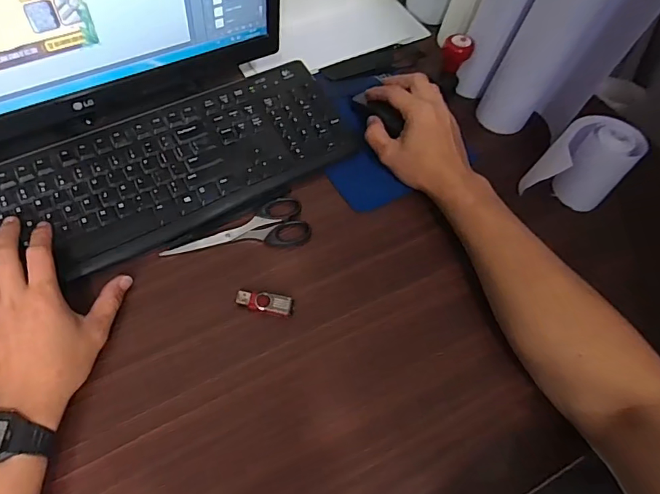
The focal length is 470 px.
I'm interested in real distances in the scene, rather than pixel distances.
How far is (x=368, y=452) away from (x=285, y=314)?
0.138 m

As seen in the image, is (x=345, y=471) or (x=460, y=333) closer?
(x=345, y=471)

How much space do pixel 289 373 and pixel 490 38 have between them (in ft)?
1.496

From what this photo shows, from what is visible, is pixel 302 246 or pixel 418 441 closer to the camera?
pixel 418 441

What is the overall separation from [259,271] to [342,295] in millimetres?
85

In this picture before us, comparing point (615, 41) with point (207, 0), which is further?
point (615, 41)

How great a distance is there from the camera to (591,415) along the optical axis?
38.5cm

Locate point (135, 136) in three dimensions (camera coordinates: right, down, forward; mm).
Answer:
(-216, -122, 489)

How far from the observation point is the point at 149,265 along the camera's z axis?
449mm

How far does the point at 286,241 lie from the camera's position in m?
0.483

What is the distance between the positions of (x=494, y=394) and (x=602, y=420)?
88 millimetres

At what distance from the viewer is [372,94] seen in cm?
55.5

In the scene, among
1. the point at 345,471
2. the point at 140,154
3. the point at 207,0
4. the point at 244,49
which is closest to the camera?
the point at 345,471

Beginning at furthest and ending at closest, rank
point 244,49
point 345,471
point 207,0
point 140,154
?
point 244,49 > point 140,154 > point 207,0 > point 345,471

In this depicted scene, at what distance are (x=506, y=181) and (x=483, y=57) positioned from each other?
0.510ft

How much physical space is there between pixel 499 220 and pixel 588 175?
14.2cm

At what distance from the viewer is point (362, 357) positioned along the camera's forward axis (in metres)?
0.439

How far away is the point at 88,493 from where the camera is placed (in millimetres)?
343

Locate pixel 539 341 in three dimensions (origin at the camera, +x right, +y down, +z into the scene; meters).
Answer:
(0.175, 0.081, 0.425)

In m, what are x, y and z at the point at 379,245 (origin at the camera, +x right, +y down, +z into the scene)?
(0.048, -0.001, 0.492)

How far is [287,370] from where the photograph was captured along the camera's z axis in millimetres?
416

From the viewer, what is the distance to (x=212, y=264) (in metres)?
0.460

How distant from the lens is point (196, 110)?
0.520 metres
